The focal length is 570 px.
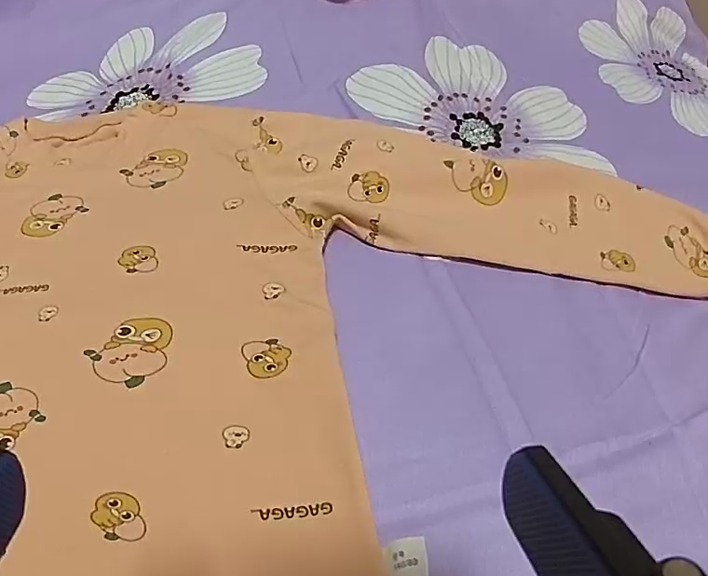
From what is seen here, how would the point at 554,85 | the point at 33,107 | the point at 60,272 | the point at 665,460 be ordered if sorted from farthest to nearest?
the point at 554,85
the point at 33,107
the point at 60,272
the point at 665,460

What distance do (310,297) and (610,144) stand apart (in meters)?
0.310

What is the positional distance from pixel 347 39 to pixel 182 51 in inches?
6.10

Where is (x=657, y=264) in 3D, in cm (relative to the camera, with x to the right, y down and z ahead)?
(21.2, -1.6, 35.9)

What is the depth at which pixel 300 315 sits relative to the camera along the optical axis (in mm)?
306

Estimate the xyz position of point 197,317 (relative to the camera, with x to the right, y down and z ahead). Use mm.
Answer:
(-84, 16, 301)

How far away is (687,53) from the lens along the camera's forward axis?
0.606 metres

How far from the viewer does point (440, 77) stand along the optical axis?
0.476 metres

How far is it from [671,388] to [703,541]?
0.093m

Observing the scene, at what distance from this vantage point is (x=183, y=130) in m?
0.413

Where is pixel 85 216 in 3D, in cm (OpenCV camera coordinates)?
(-17.9, -4.9, 35.2)

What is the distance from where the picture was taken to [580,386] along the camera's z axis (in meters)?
0.297

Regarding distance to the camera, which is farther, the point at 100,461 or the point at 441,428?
the point at 441,428

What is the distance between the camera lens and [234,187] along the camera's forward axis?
36.9cm

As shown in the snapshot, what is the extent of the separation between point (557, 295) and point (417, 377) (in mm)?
111

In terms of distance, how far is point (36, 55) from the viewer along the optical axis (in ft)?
1.607

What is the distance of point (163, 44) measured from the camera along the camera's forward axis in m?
0.500

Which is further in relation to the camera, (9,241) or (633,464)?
(9,241)

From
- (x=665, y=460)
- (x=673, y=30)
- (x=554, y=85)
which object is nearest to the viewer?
(x=665, y=460)

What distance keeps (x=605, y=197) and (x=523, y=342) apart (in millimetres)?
157

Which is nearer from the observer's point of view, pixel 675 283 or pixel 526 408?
pixel 526 408

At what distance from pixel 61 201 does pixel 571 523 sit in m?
0.380

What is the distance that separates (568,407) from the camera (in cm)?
28.7
